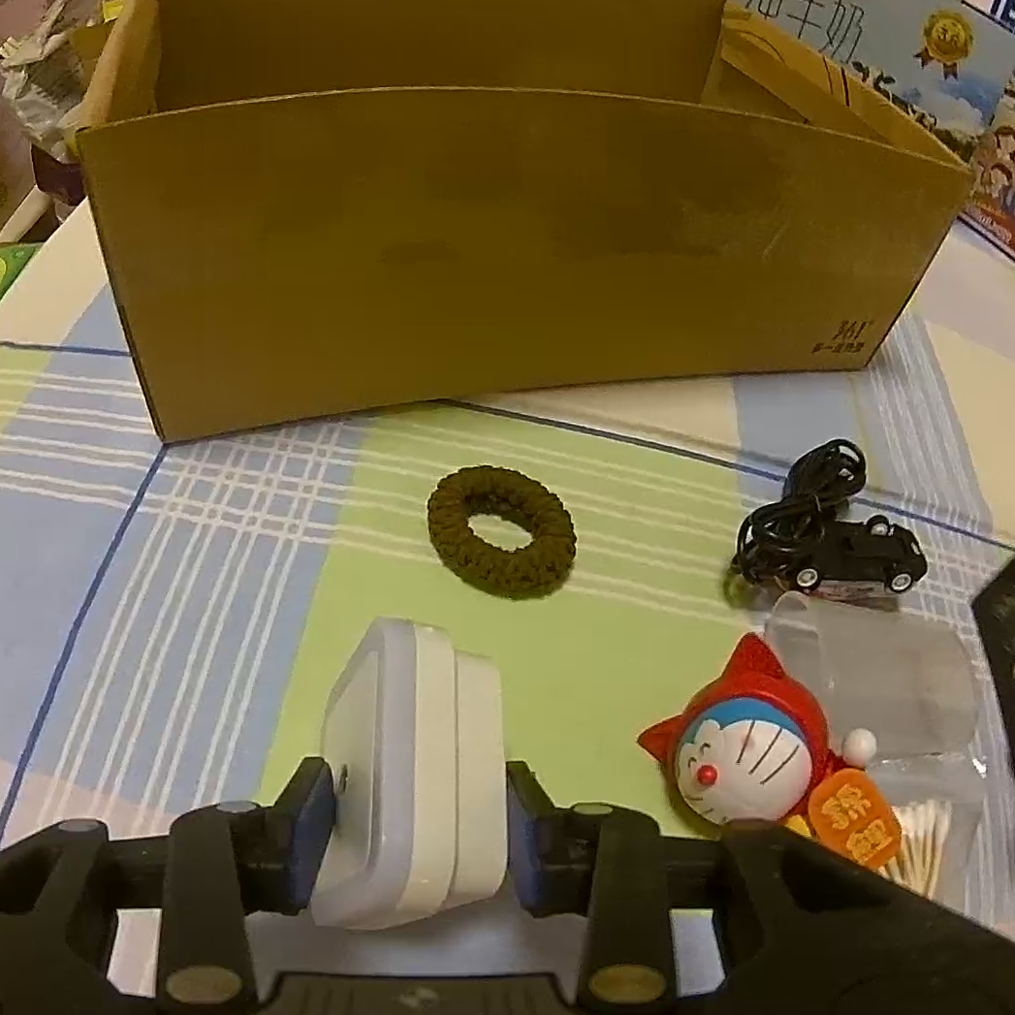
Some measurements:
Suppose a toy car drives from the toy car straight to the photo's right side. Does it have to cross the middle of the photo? no
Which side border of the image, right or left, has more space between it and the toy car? left
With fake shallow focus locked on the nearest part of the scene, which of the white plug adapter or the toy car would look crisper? the white plug adapter
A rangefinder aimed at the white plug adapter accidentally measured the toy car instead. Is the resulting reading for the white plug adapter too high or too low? too high
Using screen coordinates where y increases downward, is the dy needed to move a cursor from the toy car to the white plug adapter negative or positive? positive
